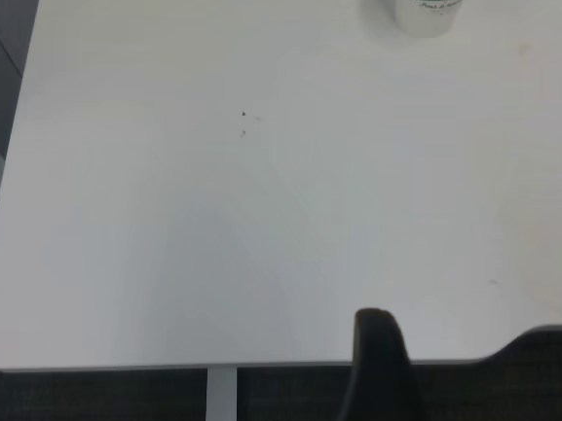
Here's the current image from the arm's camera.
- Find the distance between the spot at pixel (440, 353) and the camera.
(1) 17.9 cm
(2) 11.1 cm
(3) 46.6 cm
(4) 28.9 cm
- (3)
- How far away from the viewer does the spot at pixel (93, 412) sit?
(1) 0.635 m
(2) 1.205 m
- (2)
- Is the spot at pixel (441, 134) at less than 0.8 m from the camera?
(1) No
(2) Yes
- (2)
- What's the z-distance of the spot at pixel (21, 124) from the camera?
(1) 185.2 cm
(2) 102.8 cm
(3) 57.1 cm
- (3)
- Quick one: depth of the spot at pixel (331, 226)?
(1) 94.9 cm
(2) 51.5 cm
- (2)
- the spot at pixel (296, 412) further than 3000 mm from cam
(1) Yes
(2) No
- (2)
